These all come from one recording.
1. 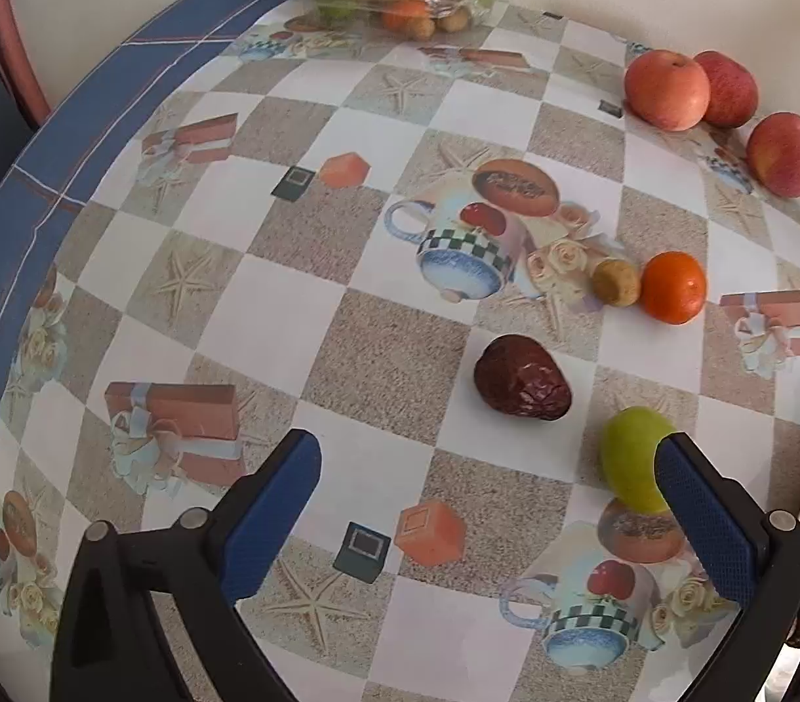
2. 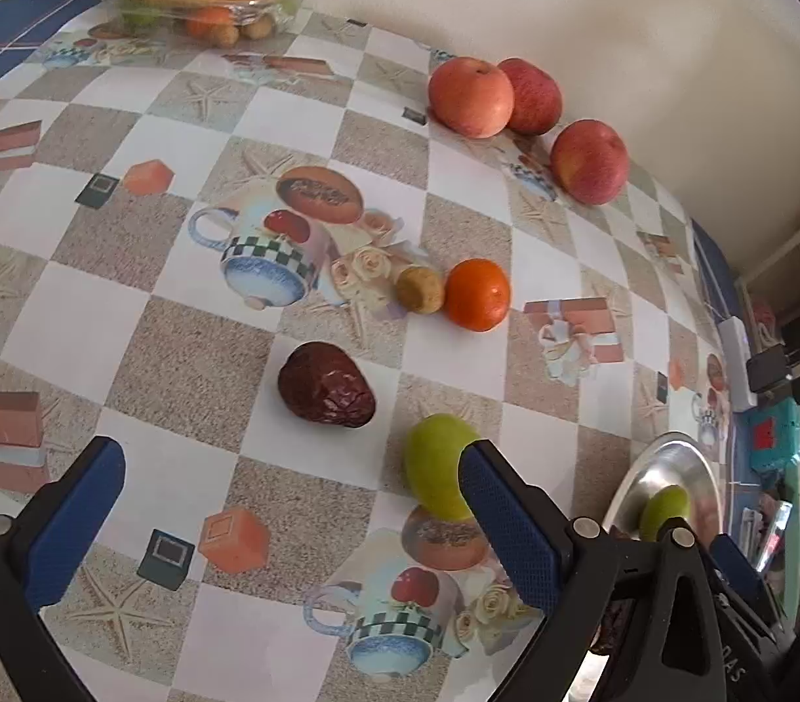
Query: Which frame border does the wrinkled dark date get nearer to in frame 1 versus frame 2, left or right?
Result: right
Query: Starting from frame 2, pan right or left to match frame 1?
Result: left
